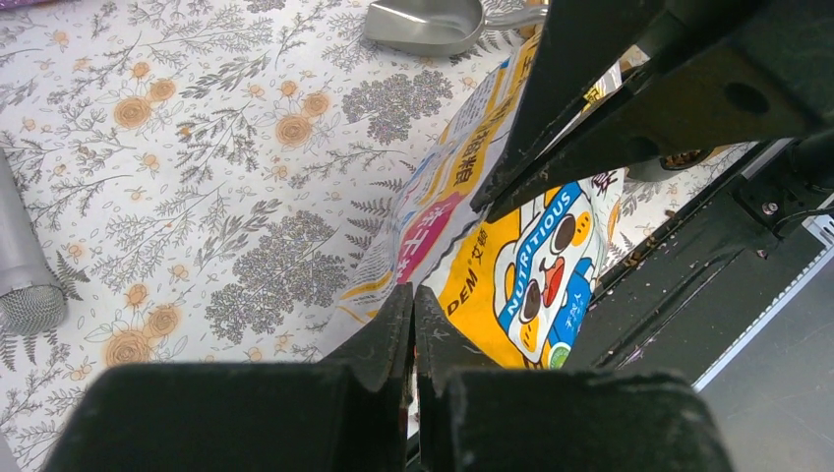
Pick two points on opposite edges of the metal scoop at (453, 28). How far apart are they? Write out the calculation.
True size: about 18.0 cm
Endpoints: (365, 28), (517, 28)
Apparent size = 517 - 365 = 152 px
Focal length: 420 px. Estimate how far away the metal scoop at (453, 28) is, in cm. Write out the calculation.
Depth = focal length * true size / apparent size = 420 * 18.0 / 152 = 49.7 cm
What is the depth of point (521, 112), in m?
0.117
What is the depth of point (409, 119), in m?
0.488
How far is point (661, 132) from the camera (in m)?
0.095
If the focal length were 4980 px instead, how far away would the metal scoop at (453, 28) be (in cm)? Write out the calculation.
Depth = focal length * true size / apparent size = 4980 * 18.0 / 152 = 589.7 cm
